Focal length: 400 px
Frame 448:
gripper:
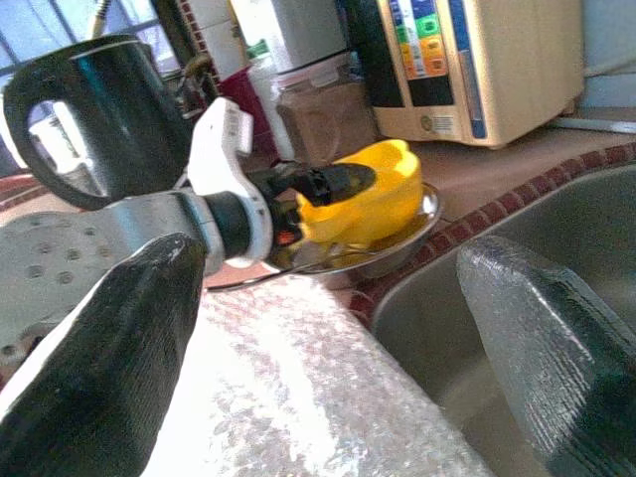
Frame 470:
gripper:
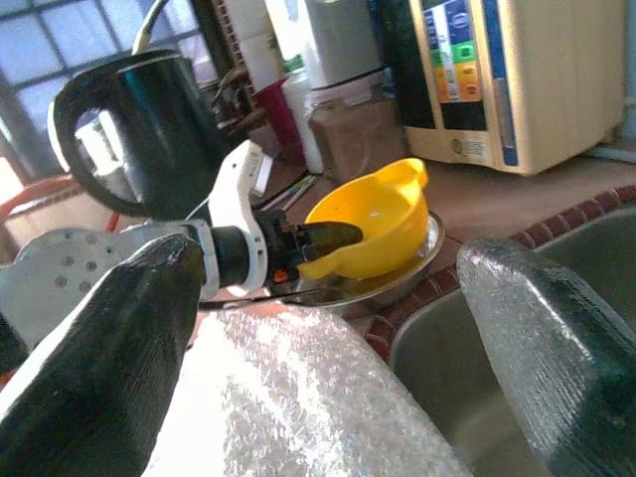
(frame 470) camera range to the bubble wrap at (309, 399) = 21.7 centimeters.
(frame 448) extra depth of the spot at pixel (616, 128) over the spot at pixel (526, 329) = 29.9 centimeters.
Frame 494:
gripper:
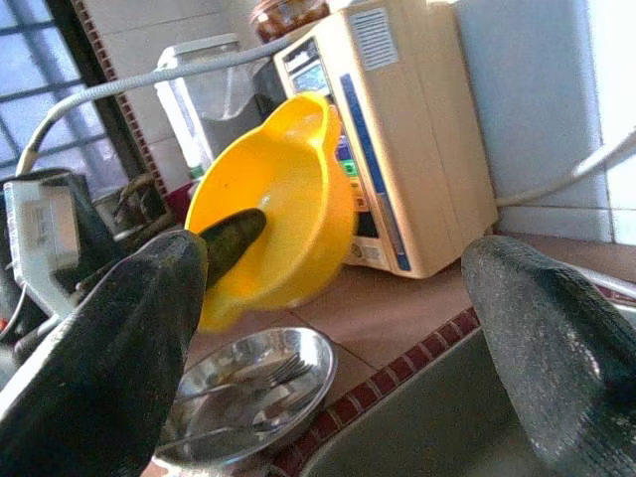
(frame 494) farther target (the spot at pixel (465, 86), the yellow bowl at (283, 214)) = The spot at pixel (465, 86).
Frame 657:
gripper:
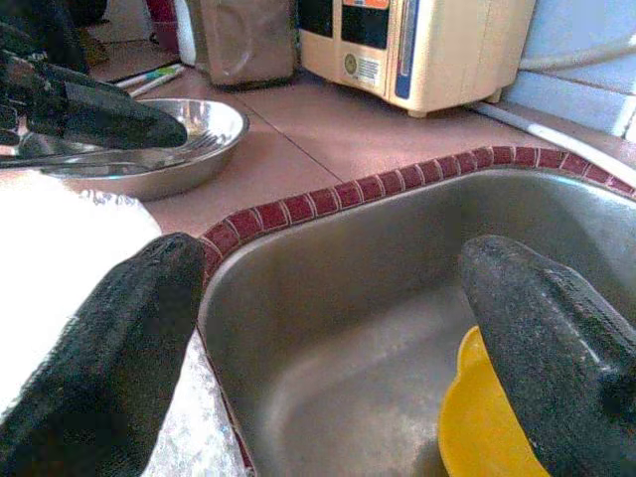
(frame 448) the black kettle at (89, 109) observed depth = 48.8 centimeters.
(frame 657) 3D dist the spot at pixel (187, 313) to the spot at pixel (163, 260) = 1.3 centimeters.
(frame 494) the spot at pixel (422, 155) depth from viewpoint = 39.2 centimeters.
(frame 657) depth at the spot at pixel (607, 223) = 29.4 centimeters.
